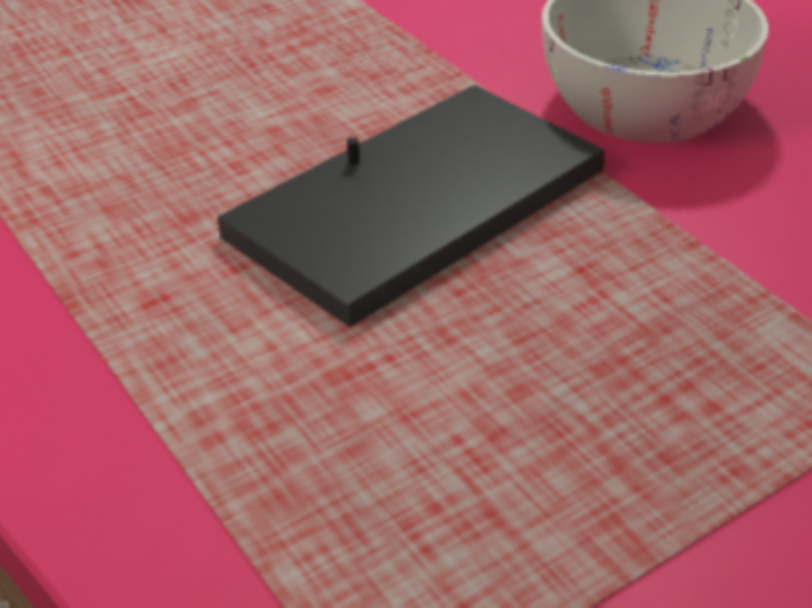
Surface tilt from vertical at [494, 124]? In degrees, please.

90 deg

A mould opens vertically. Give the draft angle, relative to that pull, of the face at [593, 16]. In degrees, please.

14 deg

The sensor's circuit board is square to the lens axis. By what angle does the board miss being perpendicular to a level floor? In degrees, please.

40 deg

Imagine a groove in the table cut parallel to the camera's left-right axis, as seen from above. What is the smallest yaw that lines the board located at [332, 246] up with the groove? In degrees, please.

43 deg

